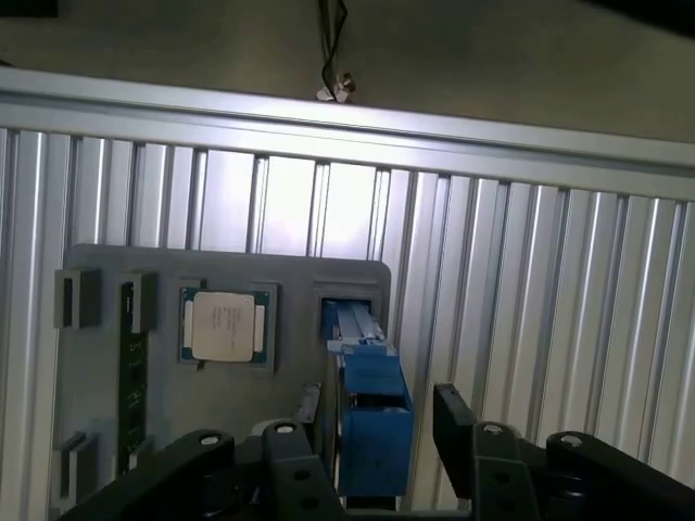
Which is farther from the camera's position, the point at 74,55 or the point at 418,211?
the point at 74,55

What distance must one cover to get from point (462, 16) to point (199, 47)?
0.654 m

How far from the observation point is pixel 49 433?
279 millimetres

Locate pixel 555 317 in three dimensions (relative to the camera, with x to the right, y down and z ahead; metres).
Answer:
(0.139, 0.035, 0.282)

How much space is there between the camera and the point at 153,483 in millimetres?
81

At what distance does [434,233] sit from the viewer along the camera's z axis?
10.94 inches

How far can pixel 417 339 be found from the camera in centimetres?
28.1

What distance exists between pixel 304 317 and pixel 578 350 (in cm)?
18.4

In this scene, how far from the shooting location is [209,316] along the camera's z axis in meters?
0.256

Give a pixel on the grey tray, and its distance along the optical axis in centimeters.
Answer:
[288,327], 27.1 centimeters

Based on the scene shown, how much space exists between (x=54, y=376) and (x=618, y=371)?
0.375 metres

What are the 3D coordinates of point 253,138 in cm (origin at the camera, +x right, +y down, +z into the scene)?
(-5.9, -8.0, 26.9)

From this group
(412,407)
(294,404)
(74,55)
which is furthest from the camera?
(74,55)

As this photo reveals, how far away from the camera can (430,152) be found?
27.3 centimetres

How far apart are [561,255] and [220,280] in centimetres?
22.1

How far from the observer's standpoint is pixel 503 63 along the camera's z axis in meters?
1.050

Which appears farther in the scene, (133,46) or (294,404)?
(133,46)

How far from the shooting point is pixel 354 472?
0.121 m
